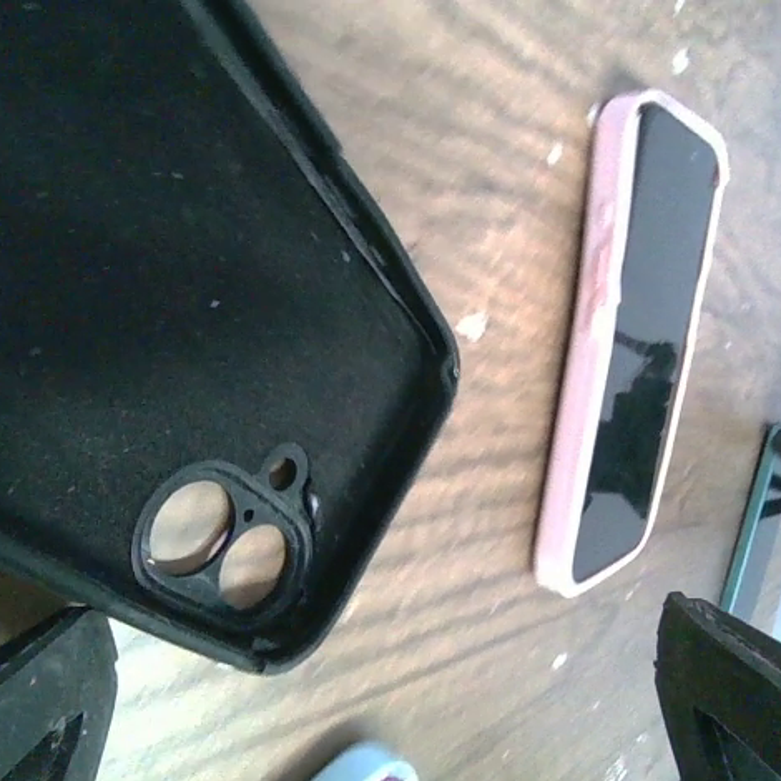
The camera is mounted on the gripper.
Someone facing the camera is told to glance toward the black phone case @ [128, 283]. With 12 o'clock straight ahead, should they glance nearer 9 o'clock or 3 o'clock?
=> 3 o'clock
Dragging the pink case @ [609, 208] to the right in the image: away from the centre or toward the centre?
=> away from the centre
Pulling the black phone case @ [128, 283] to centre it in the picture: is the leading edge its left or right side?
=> right
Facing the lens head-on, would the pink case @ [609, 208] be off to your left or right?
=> left
